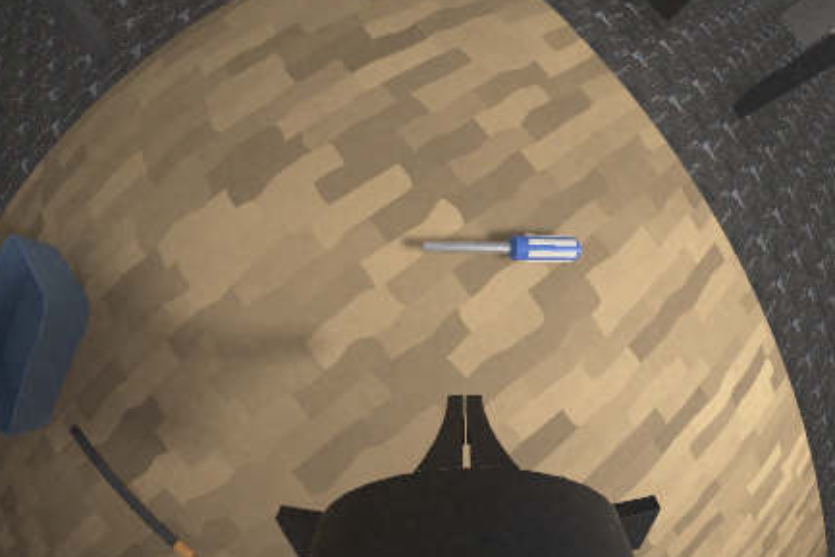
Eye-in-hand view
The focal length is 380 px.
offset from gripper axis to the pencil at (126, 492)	8.8 in left / 3.5 in down
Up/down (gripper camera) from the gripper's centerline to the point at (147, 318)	up
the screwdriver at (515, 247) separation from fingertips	3.7 in
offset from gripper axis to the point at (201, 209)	6.2 in left / 2.8 in up
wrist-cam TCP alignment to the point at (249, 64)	5.7 in left / 6.6 in up
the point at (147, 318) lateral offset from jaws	7.6 in left
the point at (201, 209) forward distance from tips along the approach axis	2.8 in
